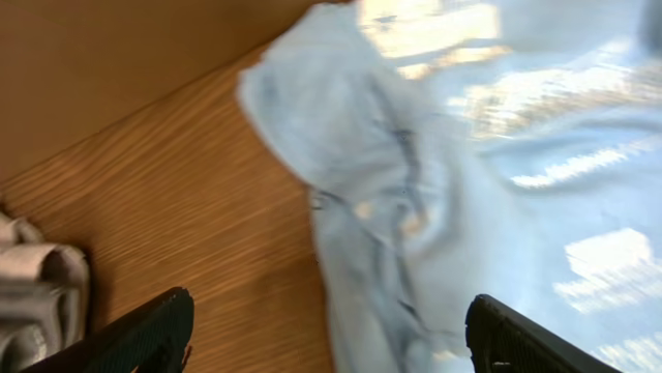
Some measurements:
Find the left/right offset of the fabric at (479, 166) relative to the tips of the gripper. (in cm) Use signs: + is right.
9.9
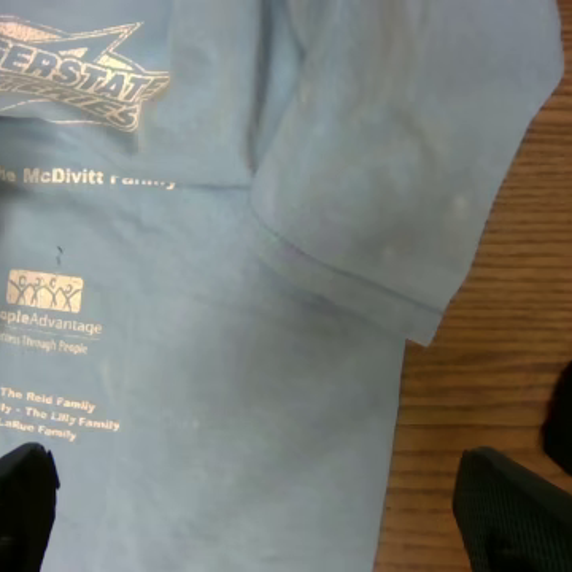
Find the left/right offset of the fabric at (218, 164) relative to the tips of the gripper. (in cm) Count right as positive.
-1.7
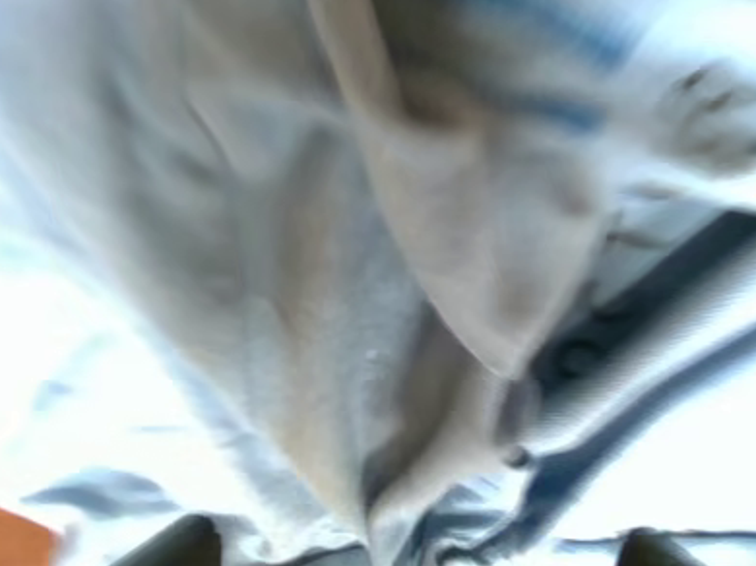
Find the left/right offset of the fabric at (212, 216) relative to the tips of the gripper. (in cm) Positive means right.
-4.8
